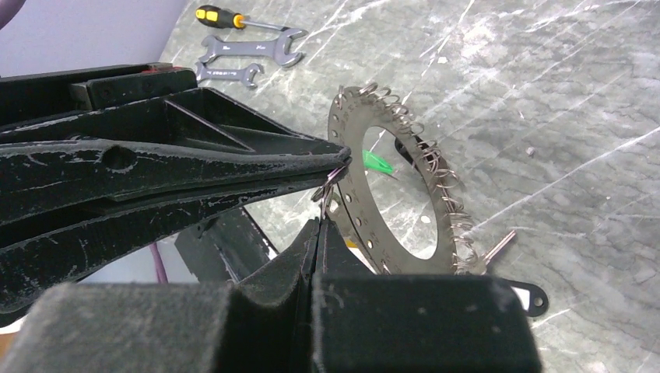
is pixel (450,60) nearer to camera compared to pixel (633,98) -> no
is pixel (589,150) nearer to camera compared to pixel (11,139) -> no
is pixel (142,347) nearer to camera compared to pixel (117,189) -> yes
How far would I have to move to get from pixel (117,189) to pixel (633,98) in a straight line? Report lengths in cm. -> 29.3 centimeters
